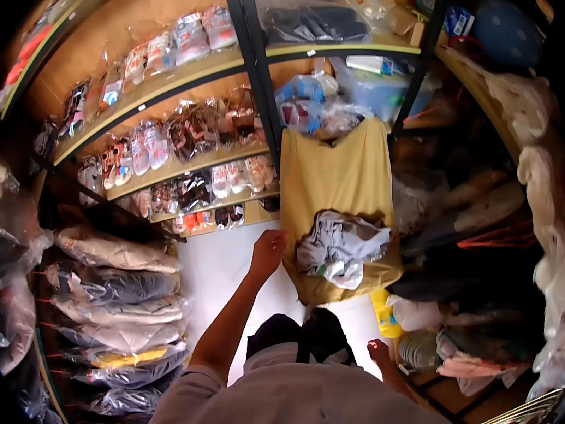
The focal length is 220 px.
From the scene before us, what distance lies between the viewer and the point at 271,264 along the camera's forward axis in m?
0.47

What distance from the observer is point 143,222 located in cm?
118.1

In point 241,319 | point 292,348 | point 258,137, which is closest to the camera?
point 241,319

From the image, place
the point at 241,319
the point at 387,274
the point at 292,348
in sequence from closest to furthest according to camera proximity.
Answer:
the point at 241,319 < the point at 292,348 < the point at 387,274

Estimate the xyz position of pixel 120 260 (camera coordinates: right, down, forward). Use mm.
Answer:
(-757, 218, 776)

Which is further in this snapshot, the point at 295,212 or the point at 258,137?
the point at 295,212

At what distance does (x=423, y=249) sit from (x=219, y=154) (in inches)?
40.57

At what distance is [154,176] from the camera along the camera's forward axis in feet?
2.61

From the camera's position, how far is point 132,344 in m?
0.65

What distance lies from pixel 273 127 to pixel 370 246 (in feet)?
2.23

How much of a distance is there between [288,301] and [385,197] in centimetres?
94.4

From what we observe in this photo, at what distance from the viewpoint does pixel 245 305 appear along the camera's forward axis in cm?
40.7

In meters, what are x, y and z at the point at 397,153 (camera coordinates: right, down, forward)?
(0.594, -0.306, 0.983)

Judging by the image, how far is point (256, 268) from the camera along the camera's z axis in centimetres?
45.4

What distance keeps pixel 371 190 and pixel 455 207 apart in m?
0.40

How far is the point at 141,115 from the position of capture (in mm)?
824

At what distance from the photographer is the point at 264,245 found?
485 millimetres

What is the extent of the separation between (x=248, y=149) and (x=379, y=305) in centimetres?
117.7

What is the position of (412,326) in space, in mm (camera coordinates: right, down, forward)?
(734, 651, 940)

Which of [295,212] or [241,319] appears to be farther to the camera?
[295,212]

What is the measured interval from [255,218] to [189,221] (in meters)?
0.51

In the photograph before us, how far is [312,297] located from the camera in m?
0.94
